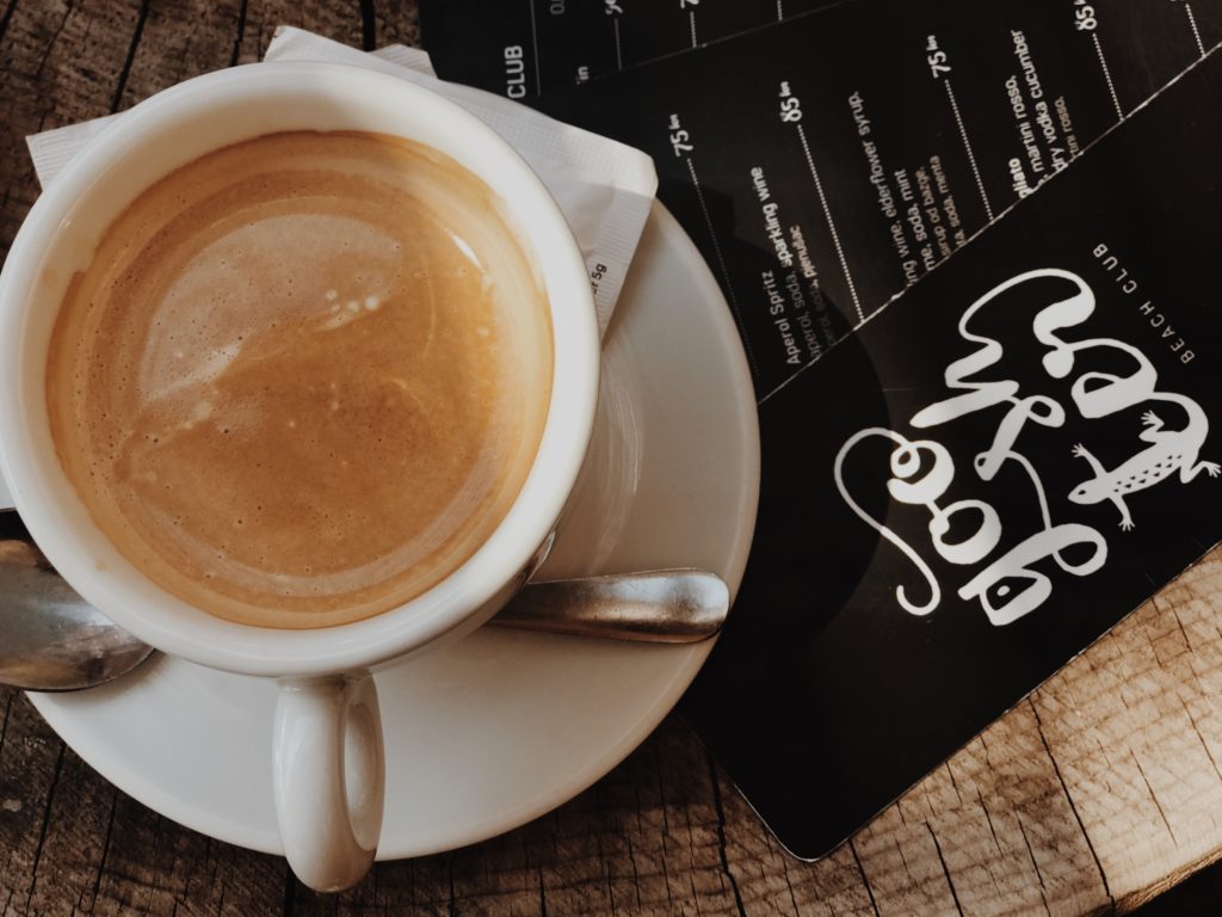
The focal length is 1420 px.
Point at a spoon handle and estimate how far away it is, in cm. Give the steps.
Position in the image: (623, 607)
Endpoints: (501, 609), (728, 604)
Apparent span = √((728 − 501)² + (609 − 604)²) = 227 px
Actual span ≈ 4.1 cm
Distance from the camera = focal length × actual span / apparent span = 1420 × 4.1 / 227 = 25.6 cm
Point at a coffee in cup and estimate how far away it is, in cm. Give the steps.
Position in the image: (303, 376)
Endpoints: (109, 539), (501, 211)
Apparent span = √((501 − 109)² + (539 − 211)²) = 511 px
Actual span ≈ 8.9 cm
Distance from the camera = focal length × actual span / apparent span = 1420 × 8.9 / 511 = 24.7 cm
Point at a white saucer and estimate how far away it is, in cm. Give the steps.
Position in the image: (495, 678)
Endpoints: (211, 835), (754, 414)
Apparent span = √((754 − 211)² + (835 − 414)²) = 687 px
Actual span ≈ 12.6 cm
Distance from the camera = focal length × actual span / apparent span = 1420 × 12.6 / 687 = 26.0 cm
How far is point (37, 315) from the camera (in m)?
0.226
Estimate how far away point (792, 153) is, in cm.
29.3
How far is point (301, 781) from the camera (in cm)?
21.0
